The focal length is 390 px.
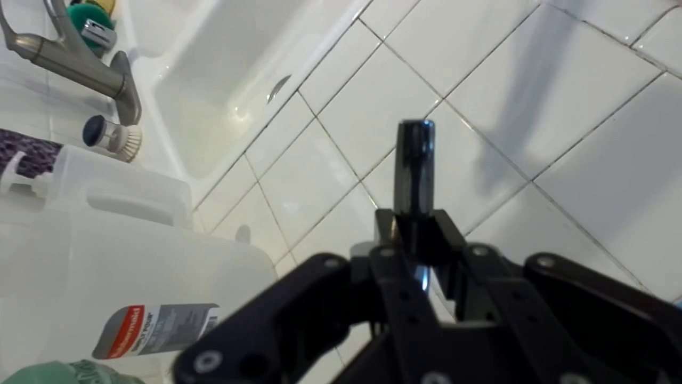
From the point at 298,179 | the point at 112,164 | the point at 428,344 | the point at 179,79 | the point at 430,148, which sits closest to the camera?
the point at 428,344

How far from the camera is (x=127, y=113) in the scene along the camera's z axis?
76.7 cm

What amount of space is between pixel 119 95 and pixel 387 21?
0.607 meters

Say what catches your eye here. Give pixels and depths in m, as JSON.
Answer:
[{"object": "spoon", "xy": [413, 165], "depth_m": 0.161}, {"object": "sink", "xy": [224, 70], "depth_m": 0.785}]

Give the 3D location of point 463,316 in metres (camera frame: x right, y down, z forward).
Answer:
(0.040, 0.040, 0.128)

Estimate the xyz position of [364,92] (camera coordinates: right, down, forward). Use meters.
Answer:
(0.024, -0.108, 0.419)

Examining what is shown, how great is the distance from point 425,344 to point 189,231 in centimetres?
34.6

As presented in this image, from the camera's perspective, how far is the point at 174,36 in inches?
34.02

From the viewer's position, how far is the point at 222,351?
0.280 ft

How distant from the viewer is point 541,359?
0.074m

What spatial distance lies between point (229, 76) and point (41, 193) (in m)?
0.440

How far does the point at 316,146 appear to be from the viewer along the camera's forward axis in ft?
1.451

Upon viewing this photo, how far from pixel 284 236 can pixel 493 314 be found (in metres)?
0.356

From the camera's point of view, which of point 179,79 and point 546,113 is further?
point 179,79

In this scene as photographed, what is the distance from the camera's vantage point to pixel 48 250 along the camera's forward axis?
11.62 inches

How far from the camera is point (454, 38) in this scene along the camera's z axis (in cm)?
37.0

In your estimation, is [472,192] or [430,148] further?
[472,192]

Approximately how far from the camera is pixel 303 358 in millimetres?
107
